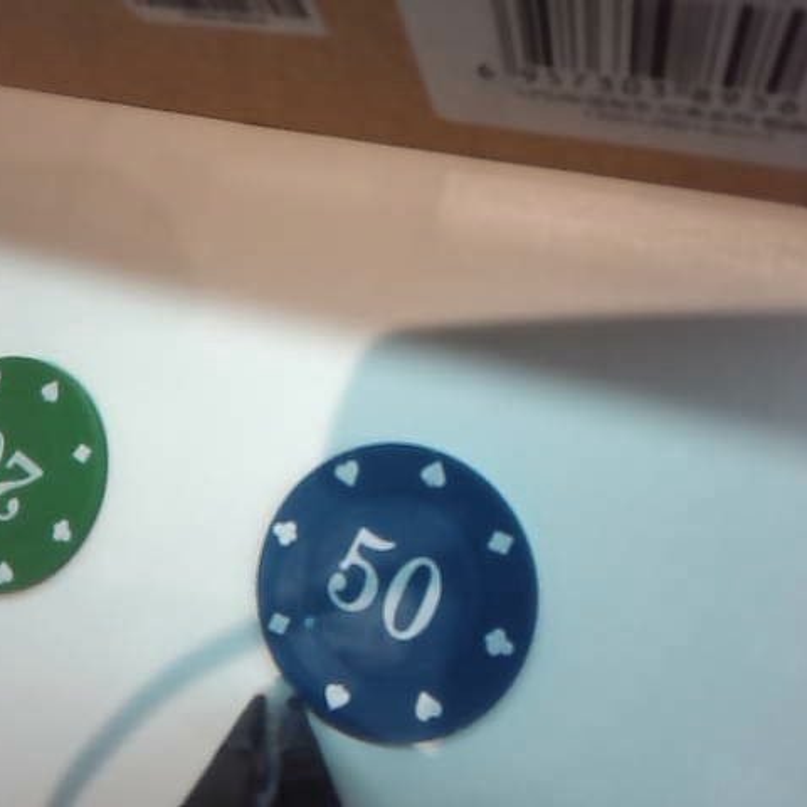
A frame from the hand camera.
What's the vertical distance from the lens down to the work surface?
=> Approx. 103 mm.
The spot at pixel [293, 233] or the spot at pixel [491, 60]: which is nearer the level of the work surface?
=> The spot at pixel [293, 233].
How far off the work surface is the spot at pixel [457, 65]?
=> Approx. 22 mm.
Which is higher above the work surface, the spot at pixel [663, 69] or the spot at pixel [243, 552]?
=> The spot at pixel [663, 69].
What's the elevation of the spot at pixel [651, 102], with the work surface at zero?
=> Approx. 19 mm.
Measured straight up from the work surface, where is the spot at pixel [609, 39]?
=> Approx. 29 mm.
